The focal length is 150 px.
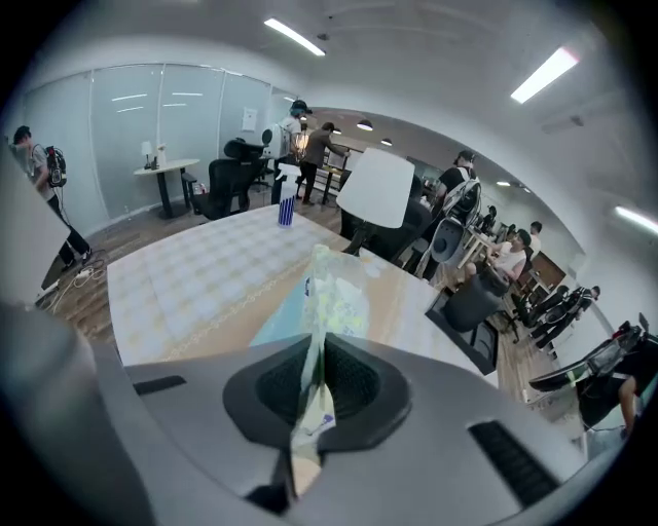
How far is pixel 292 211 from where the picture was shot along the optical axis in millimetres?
611

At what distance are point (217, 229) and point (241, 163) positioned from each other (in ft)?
2.711

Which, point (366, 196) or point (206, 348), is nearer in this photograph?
point (206, 348)

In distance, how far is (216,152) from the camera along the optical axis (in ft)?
7.439

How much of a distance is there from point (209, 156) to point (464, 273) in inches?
211.20

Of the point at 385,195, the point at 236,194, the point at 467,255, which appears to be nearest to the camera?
the point at 385,195

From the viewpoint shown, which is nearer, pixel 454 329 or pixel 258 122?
pixel 454 329

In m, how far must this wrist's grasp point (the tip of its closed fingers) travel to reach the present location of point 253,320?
0.267

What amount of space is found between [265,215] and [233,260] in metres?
0.341

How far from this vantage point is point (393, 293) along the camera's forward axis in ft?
1.612

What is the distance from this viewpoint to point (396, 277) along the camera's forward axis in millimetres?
561

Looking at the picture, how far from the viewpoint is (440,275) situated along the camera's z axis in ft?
7.055

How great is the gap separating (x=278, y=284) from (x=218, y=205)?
1307 mm

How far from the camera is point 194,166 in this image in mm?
2067

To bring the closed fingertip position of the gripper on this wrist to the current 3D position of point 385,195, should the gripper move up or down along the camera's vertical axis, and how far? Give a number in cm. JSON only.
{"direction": "up", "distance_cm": 21.2}

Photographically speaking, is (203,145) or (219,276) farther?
(203,145)

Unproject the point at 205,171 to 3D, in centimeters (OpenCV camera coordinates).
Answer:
(-232.5, -168.2, 228.1)

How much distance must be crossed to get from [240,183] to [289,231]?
100.0cm

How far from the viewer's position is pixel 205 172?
2.296 meters

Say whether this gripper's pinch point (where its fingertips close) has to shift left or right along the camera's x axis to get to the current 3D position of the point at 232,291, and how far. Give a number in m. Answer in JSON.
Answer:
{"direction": "left", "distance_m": 0.227}

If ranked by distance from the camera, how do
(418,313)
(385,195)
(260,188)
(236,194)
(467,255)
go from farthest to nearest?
(260,188)
(467,255)
(236,194)
(418,313)
(385,195)

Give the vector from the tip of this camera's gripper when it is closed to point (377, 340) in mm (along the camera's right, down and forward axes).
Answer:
(130, 146, 237)

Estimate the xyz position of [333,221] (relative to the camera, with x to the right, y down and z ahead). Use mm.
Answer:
(115, -664, 2689)

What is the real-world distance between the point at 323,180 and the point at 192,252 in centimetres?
439.0

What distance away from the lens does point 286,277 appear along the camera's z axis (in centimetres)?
43.1

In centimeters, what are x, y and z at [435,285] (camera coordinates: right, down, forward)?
(153.3, 36.9, 193.1)

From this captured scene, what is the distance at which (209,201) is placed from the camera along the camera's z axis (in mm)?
1164
